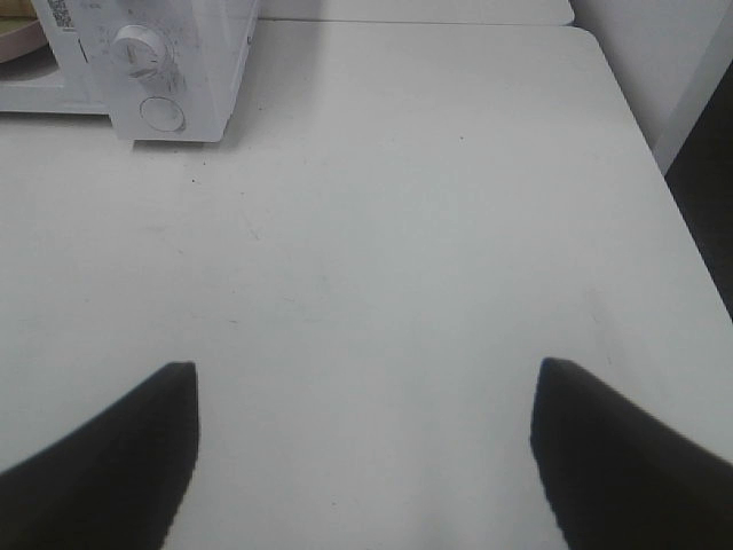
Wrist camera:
How much extra distance from the camera does the spot at (x=560, y=105) have compared with the spot at (x=456, y=492)? (Unit: centimetres) Answer in a sentence.
Relative to the camera, the spot at (x=560, y=105) is deeper than the spot at (x=456, y=492) by 25.4 centimeters.
Distance from camera: which is greater, the spot at (x=581, y=109) or the spot at (x=207, y=251)? Answer in a sentence.
For the spot at (x=581, y=109) versus the spot at (x=207, y=251), the deeper object is the spot at (x=581, y=109).
The spot at (x=57, y=493) closer than the spot at (x=525, y=196)? Return a boolean.
true
What distance is the spot at (x=450, y=481) from the camera at? (Unit: centimetres) Answer in a sentence.
The z-distance from the camera to the spot at (x=450, y=481) is 33.7 centimeters.
For the log: distance between the spot at (x=456, y=492) and the spot at (x=450, y=481)? (Unit: centimetres) Answer in a sentence.
The actual distance between the spot at (x=456, y=492) and the spot at (x=450, y=481) is close to 0.6 centimeters.
dist the spot at (x=57, y=493) to the spot at (x=525, y=196)? (Unit: centimetres) Answer in a sentence.
The vector from the spot at (x=57, y=493) to the spot at (x=525, y=196) has a length of 47.0 centimeters.
